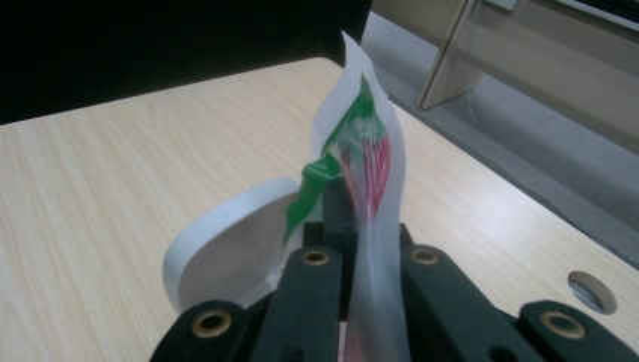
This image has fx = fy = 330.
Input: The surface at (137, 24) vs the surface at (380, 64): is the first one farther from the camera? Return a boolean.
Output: false
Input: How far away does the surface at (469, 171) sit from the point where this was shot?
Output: 47.3 centimetres
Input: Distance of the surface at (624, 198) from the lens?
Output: 161.7 centimetres
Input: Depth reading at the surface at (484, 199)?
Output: 43.4 centimetres
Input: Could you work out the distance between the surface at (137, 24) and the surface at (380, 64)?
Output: 194.0 centimetres
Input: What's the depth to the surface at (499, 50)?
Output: 149.0 centimetres
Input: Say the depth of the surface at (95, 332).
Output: 24.7 centimetres
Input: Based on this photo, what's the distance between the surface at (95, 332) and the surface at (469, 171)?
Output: 46.7 centimetres
